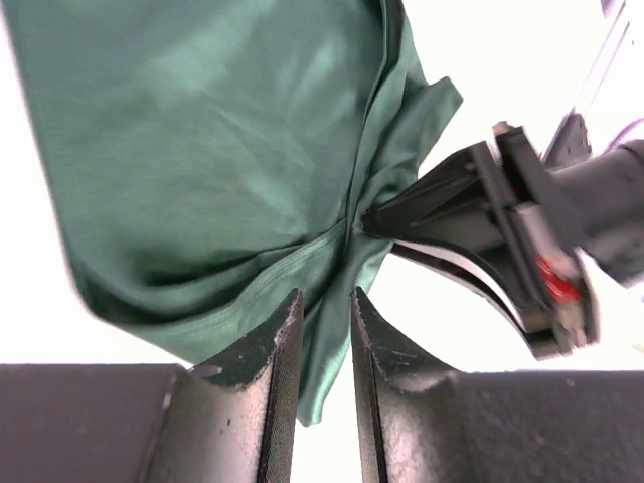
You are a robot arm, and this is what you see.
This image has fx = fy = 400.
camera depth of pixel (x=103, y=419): 3.2cm.
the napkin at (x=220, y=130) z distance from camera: 19.7cm.
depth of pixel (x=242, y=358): 8.2cm.
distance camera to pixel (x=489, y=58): 33.6cm.
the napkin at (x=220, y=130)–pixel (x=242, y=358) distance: 14.5cm.
